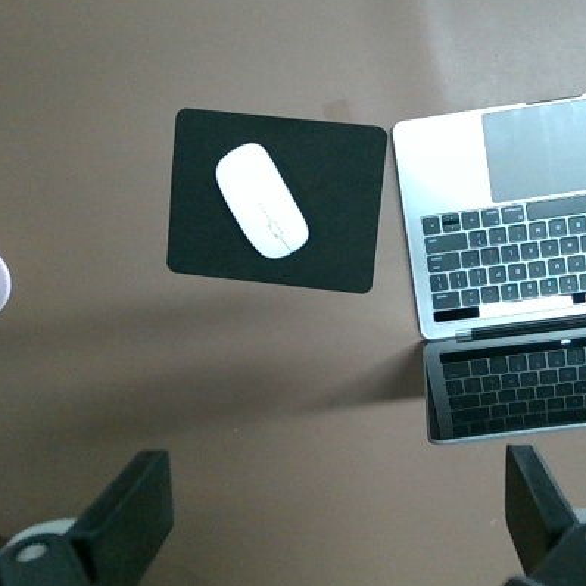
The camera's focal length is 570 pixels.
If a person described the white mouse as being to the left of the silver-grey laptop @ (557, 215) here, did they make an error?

No.

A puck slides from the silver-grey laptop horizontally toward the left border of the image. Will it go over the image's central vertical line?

Yes.

